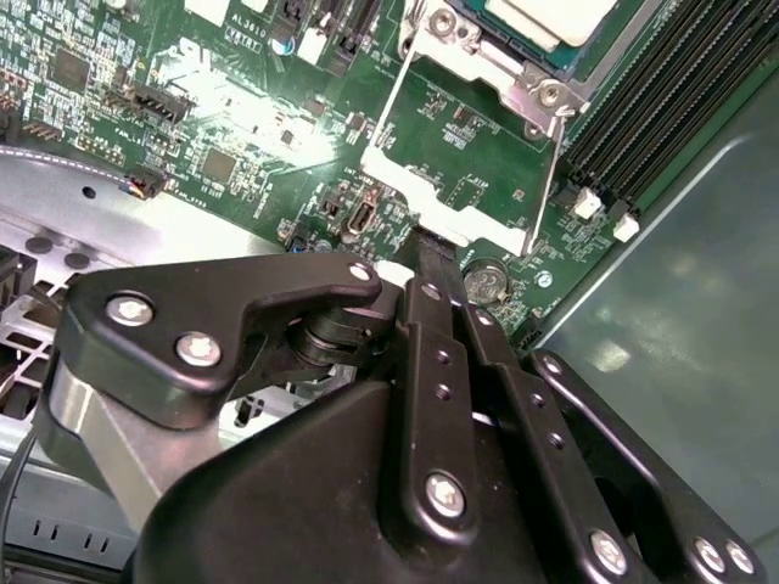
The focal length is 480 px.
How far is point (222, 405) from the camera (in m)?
0.07
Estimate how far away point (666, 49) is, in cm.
16.6
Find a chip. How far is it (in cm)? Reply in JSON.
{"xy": [220, 164], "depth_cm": 19.1}
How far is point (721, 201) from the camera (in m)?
0.17
